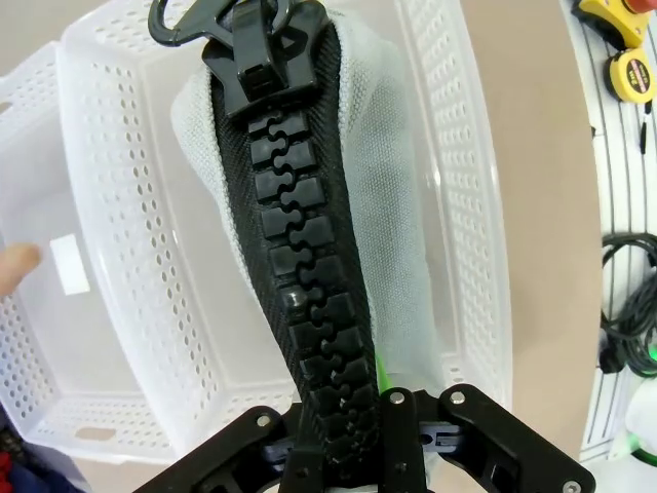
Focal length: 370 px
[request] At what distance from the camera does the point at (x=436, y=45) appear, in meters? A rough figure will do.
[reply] Close to 0.17 meters.
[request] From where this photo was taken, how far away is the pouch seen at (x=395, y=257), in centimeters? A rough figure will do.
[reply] The camera is 13 centimeters from the pouch seen at (x=395, y=257).
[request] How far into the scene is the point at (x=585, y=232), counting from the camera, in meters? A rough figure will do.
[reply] That's 0.23 meters.
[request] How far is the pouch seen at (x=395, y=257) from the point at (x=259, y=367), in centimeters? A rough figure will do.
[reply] Estimated: 19 centimeters.
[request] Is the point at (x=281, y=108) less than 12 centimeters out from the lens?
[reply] Yes
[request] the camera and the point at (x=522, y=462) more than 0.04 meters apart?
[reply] Yes
